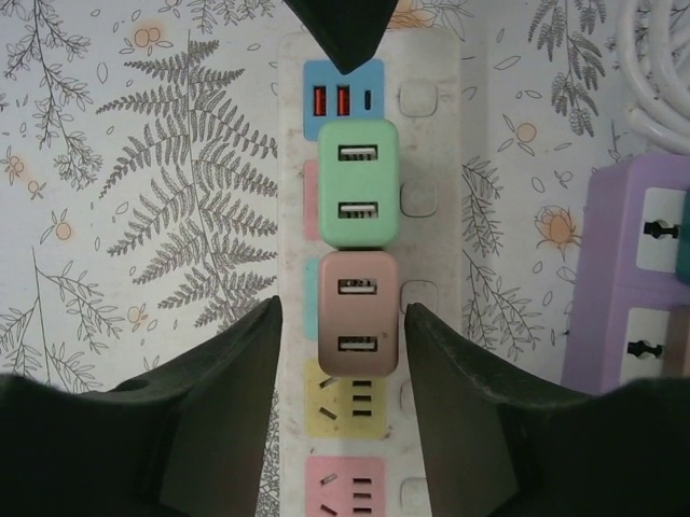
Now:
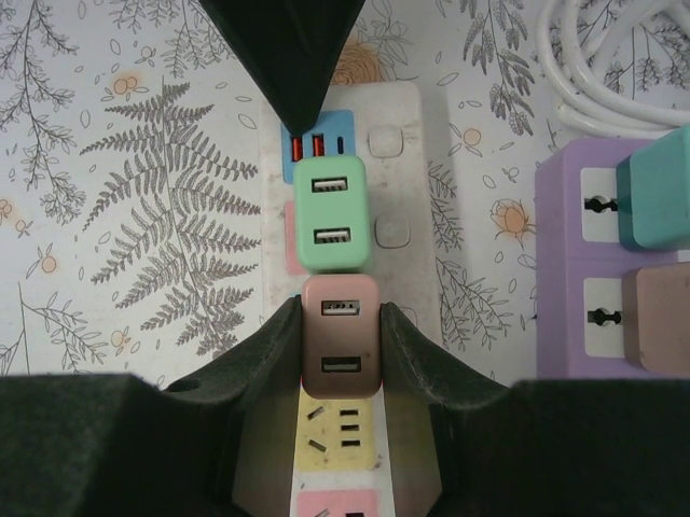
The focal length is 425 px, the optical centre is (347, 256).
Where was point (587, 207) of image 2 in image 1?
[646, 231]
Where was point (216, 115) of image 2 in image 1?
[246, 81]
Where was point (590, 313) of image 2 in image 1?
[630, 344]
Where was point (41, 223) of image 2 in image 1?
[55, 186]
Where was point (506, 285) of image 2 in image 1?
[541, 298]
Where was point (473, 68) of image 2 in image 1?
[538, 52]
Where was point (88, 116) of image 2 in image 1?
[106, 70]
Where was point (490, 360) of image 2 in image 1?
hidden
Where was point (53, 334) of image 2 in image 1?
[68, 304]
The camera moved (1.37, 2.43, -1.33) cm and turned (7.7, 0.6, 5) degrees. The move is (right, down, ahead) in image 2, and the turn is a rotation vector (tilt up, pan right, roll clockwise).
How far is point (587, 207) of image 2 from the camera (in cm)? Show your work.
Match in image 1: (646, 231)
Lens distortion: small
With the camera's turn undone = (646, 231) rotated by (-7.7, -0.6, -5) degrees = (638, 263)
Disparity in y = 263 − 207 = 56 px
Pixels from centre = 263 − 256 = 7 px
Depth = (focal length × move down − pixels from centre × move ahead) ÷ disparity = (425 × 2.43 − 7 × (-1.33)) ÷ 56 = (1032.75 − (-9.31)) ÷ 56 = 1042.06 ÷ 56 = 18.6 cm
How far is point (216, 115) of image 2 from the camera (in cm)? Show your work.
Match in image 1: (246, 81)
Lens distortion: small
With the camera's turn undone = (246, 81) rotated by (-7.7, -0.6, -5) degrees = (234, 153)
Disparity in y = 153 − 115 = 38 px
Pixels from centre = 153 − 256 = -103 px
Depth = (focal length × move down − pixels from centre × move ahead) ÷ disparity = (425 × 2.43 − (-103) × (-1.33)) ÷ 38 = (1032.75 − 136.99) ÷ 38 = 895.76 ÷ 38 = 23.6 cm
